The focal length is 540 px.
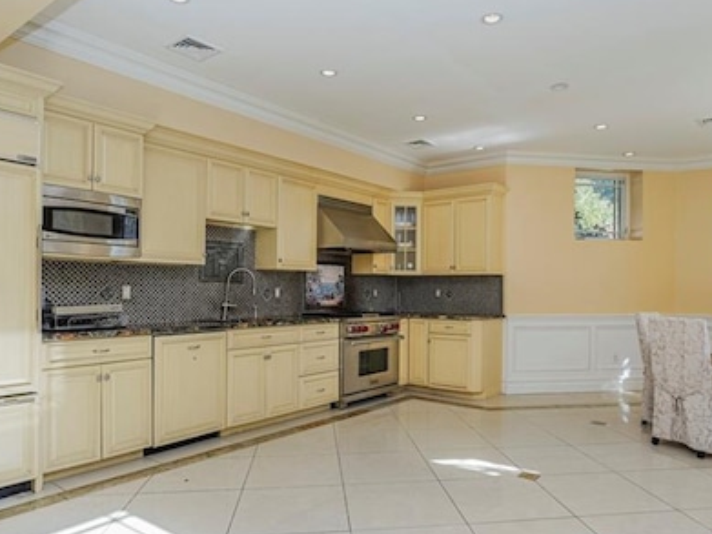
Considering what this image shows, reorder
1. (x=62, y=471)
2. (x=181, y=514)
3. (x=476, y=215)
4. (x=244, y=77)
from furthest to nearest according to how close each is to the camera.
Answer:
(x=476, y=215) > (x=244, y=77) > (x=62, y=471) > (x=181, y=514)

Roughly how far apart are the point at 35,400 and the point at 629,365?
6019 millimetres

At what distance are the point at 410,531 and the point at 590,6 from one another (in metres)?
3.03

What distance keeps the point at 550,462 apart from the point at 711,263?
13.6ft

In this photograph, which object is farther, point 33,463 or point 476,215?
point 476,215

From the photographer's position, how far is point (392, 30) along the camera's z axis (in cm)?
346

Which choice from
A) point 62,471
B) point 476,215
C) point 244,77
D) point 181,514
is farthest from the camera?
point 476,215

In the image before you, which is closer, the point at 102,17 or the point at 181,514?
the point at 181,514

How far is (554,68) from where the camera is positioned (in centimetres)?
395

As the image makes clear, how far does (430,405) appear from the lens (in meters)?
5.55

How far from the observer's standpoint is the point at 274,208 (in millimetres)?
5000

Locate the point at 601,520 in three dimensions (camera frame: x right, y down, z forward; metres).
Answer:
(1.28, 1.32, 2.70)

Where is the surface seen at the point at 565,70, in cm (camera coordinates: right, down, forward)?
(155, -144, 398)

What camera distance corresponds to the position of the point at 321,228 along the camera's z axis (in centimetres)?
558

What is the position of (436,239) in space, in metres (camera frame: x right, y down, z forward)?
(0.96, -0.32, 6.42)

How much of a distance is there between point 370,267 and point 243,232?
172 cm

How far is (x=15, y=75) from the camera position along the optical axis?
10.1 ft

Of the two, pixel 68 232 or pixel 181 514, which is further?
pixel 68 232

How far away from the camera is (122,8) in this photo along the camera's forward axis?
130 inches

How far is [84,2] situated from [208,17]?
0.68 m

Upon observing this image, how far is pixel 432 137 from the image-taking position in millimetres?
5804

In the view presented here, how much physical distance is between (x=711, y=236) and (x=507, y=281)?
2547 millimetres

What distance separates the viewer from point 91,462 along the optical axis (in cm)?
347
